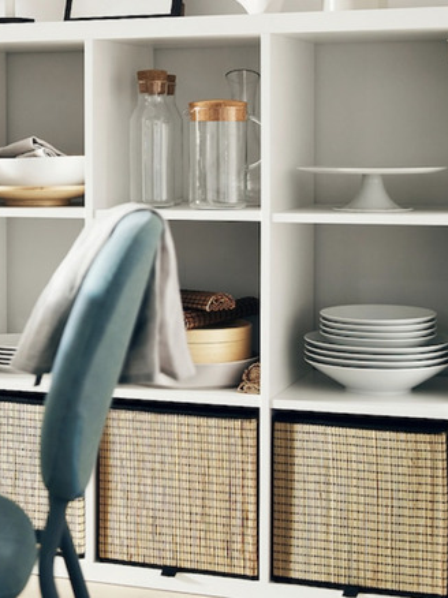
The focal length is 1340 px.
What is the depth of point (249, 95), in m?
3.00
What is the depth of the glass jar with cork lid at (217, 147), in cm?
282.0
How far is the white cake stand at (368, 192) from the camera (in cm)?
275.2
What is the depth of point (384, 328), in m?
2.72
